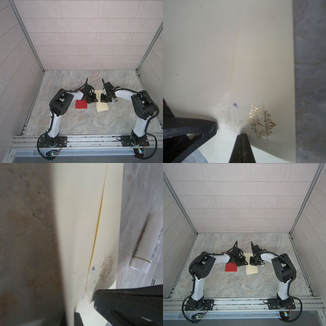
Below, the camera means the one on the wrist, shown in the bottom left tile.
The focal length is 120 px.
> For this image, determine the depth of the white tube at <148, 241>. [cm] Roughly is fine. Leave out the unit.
19
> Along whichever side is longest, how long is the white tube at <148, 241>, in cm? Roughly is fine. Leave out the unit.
10
